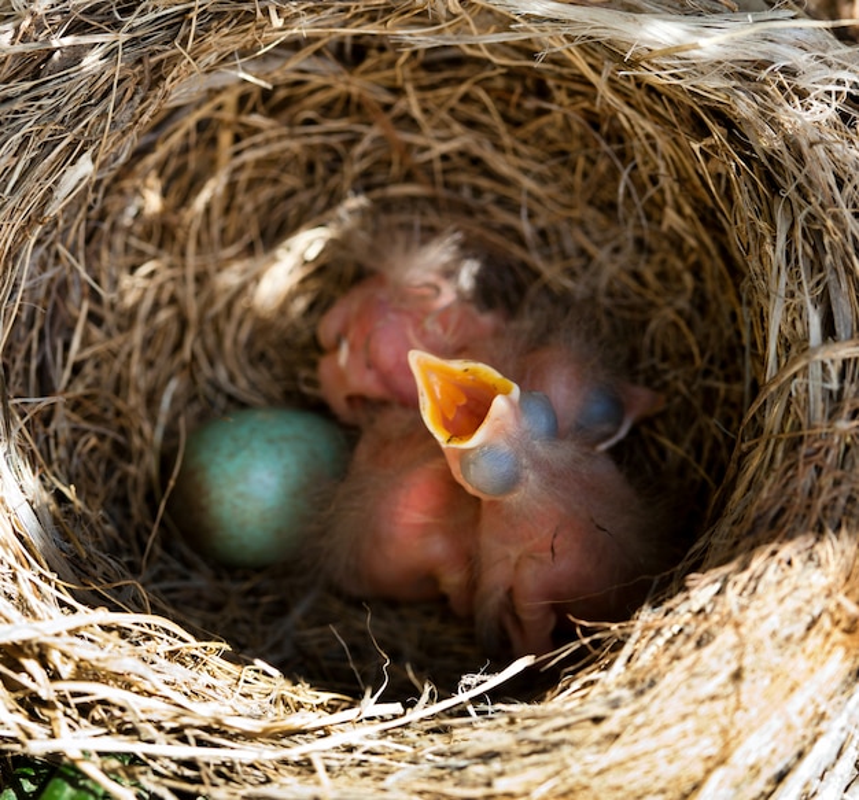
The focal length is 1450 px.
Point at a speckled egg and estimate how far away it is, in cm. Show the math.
Location: (255, 483)
Endpoints: (185, 537), (335, 424)
Size in the image = sqrt((335 - 185)^2 + (537 - 424)^2) = 188 px
Actual size ≈ 2.6 cm
Distance = focal length * actual size / size in the image = 1450 * 2.6 / 188 = 20.1 cm
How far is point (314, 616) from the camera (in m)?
0.207
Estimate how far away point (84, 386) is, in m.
0.202
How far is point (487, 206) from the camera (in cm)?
21.8
